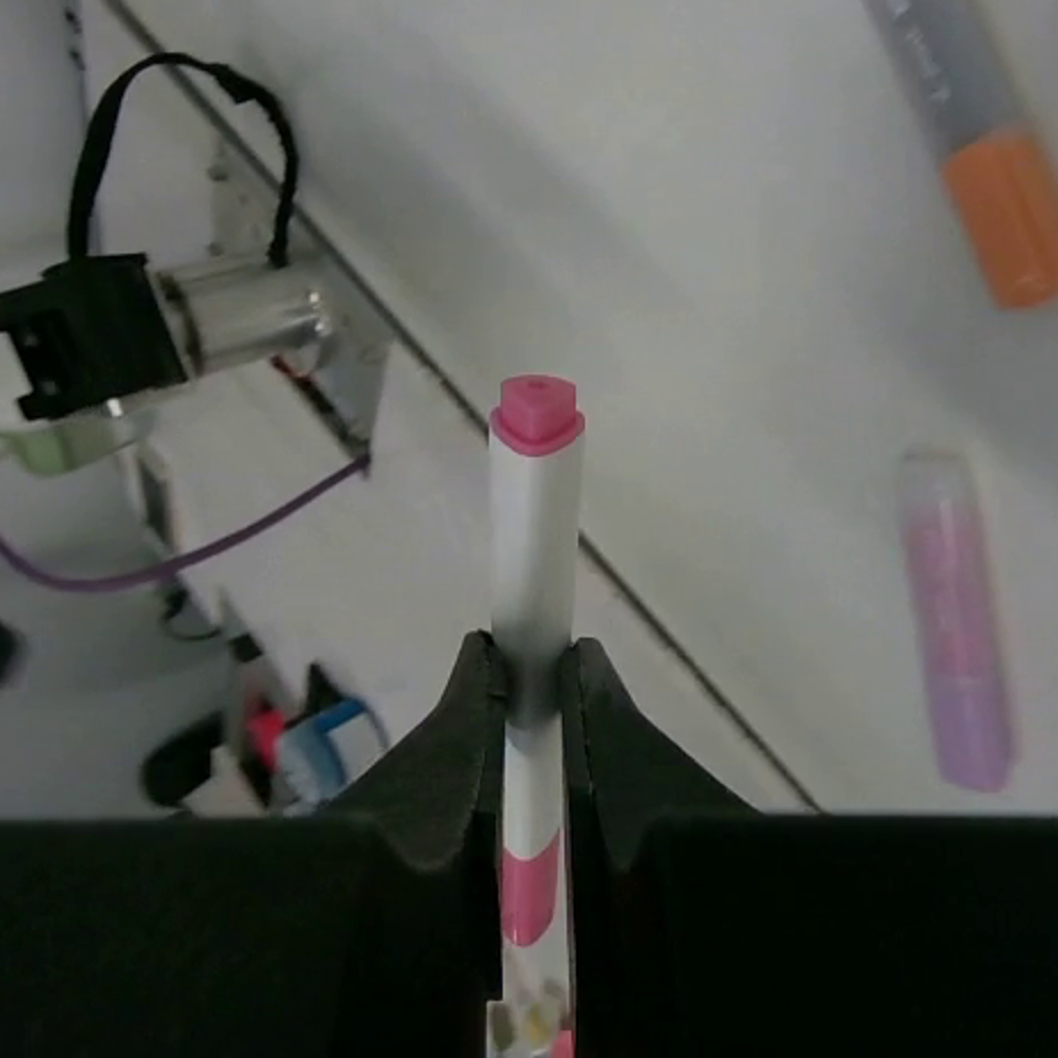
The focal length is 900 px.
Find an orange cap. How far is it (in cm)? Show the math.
Position in the image: (1034, 257)
Edges: (984, 138), (1051, 298)
Size in the image = √((1051 - 984)² + (298 - 138)²) = 173 px
True size ≈ 4.5 cm
Depth = focal length · true size / size in the image = 900 · 4.5 / 173 = 23.4 cm
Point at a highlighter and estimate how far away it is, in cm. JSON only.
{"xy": [999, 177], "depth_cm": 23.1}
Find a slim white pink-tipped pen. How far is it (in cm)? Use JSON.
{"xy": [535, 428], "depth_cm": 11.7}
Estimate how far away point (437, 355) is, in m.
0.484
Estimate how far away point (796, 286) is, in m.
0.303
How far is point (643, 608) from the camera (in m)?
0.436
